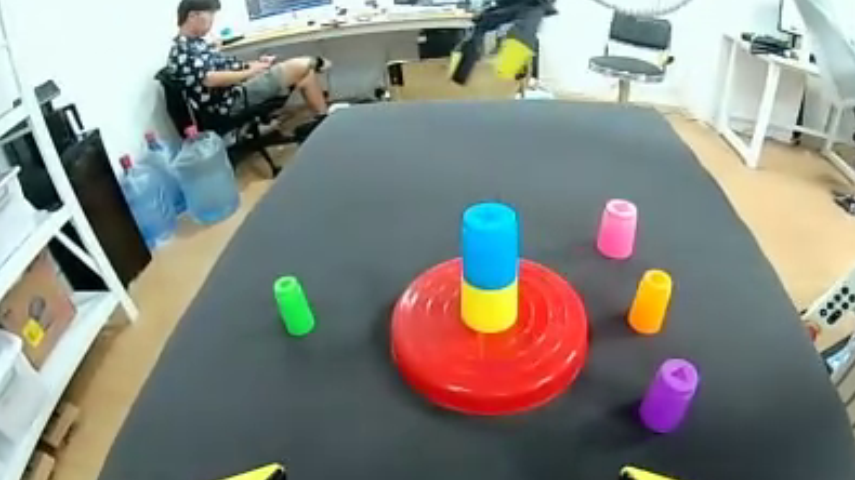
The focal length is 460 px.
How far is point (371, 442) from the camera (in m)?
0.331
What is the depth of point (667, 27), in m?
1.632
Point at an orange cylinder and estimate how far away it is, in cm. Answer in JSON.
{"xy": [656, 286], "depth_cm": 36.4}
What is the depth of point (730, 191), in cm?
182.0
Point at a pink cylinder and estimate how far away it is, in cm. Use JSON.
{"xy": [617, 217], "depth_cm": 44.5}
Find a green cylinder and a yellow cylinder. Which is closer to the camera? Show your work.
Green cylinder: pixel (295, 314), depth ≈ 40.2 cm
Yellow cylinder: pixel (488, 310), depth ≈ 35.8 cm
Comparison: 35.8 < 40.2
Answer: yellow cylinder
